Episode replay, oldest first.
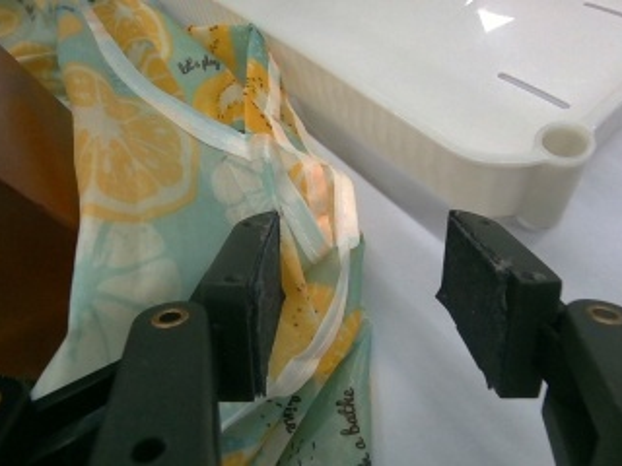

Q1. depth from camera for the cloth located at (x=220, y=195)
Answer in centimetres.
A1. The photo places the cloth located at (x=220, y=195) at a depth of 10.1 centimeters.

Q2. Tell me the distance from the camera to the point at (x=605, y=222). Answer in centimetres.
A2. The distance between the lens and the point at (x=605, y=222) is 14.3 centimeters.

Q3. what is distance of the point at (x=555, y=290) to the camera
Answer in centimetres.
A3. From where the picture was taken, the point at (x=555, y=290) is about 6.8 centimeters away.

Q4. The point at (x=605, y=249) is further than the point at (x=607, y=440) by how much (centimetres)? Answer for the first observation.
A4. Compared with the point at (x=607, y=440), the point at (x=605, y=249) is farther from the lens by 8.9 centimeters.

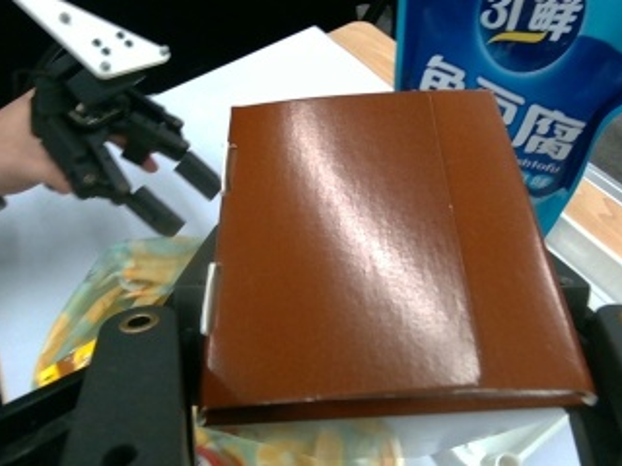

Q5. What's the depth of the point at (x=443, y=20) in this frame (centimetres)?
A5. The point at (x=443, y=20) sits 27.6 centimeters from the camera.

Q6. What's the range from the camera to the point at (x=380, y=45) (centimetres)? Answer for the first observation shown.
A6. From the lens, the point at (x=380, y=45) is about 22.3 centimeters away.

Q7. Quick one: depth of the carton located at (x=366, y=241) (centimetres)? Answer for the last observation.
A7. The estimated depth of the carton located at (x=366, y=241) from the camera is 7.7 centimeters.

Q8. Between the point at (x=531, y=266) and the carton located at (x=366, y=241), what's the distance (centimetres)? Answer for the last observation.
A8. The vector from the point at (x=531, y=266) to the carton located at (x=366, y=241) has a length of 2.9 centimeters.

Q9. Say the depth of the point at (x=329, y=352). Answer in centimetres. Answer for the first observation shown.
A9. Relative to the camera, the point at (x=329, y=352) sits at a depth of 10.5 centimeters.

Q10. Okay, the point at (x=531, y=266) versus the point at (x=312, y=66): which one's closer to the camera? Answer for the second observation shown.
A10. Looking at the point at (x=531, y=266) and the point at (x=312, y=66), the camera sits closer to the point at (x=531, y=266).

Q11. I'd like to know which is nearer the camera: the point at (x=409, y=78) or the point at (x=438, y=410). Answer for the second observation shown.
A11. From the camera's viewpoint, the closer of the point at (x=409, y=78) and the point at (x=438, y=410) is the point at (x=438, y=410).

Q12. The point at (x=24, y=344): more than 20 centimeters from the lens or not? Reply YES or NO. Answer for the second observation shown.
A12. YES.

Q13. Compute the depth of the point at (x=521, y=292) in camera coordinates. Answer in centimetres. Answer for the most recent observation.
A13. As far as I can tell, the point at (x=521, y=292) is 6.9 centimeters from the camera.

